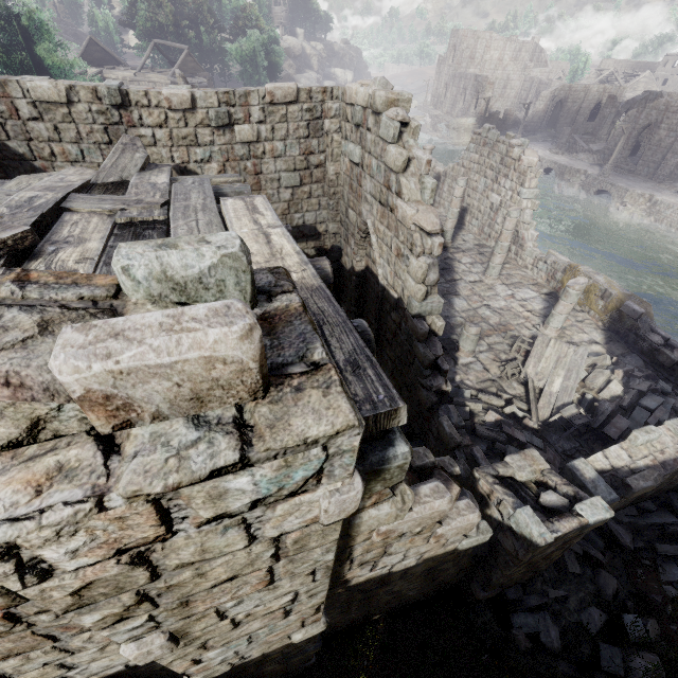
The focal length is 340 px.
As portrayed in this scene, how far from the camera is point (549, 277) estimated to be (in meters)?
15.3

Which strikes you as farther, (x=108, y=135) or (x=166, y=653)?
(x=108, y=135)

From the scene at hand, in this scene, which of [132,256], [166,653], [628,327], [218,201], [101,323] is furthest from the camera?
[628,327]

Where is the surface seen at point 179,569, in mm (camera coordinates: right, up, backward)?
(-703, -1016, -1494)

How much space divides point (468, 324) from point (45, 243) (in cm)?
1044

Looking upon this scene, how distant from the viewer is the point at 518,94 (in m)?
68.6

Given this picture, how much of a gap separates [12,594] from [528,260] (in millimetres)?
18687

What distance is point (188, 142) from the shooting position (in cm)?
877

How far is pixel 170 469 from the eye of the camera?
43.7 inches

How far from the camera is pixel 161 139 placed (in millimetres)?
8539

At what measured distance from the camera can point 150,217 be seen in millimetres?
4770

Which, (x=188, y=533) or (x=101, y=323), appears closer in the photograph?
(x=101, y=323)

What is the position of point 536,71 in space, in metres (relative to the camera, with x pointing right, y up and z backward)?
(38.79, 52.52, -66.56)

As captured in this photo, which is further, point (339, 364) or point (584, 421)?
point (584, 421)

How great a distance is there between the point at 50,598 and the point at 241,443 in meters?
0.96

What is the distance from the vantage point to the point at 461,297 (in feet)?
47.1

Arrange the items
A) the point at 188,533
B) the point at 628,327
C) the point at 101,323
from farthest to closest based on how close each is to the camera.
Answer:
the point at 628,327, the point at 188,533, the point at 101,323

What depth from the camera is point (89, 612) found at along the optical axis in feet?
4.82

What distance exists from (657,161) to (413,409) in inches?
1782

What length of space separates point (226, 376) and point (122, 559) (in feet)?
2.67

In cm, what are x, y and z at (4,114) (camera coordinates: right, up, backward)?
(-730, 490, -741)

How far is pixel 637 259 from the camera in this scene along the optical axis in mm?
25656

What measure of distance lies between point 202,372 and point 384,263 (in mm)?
7859
